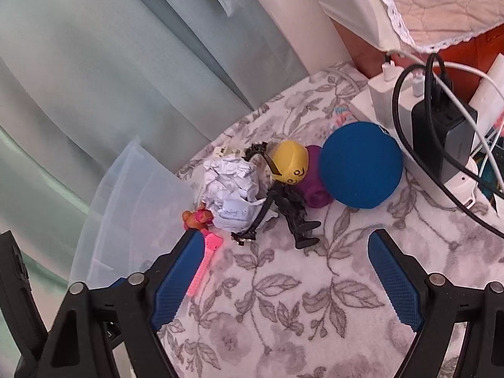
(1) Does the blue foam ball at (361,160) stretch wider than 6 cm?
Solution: Yes
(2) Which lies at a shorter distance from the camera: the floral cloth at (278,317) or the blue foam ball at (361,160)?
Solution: That would be the blue foam ball.
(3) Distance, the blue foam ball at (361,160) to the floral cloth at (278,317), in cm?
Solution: Looks like 18.0 cm.
